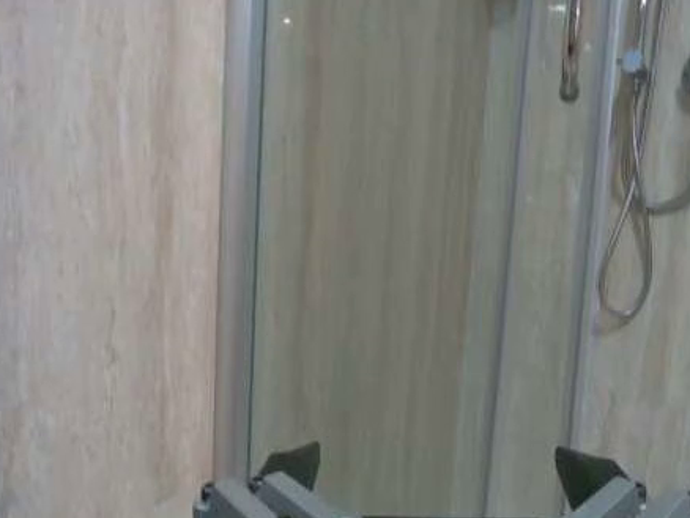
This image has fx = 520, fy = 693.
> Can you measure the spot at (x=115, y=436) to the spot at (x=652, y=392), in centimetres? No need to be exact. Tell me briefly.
80cm
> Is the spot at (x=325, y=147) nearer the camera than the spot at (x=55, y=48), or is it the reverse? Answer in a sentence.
Pretty sure it's the spot at (x=55, y=48).
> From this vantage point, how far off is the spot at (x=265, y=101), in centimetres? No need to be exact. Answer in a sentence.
The camera is 52cm from the spot at (x=265, y=101).
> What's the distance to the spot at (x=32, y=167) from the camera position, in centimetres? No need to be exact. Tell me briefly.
Close to 41cm.
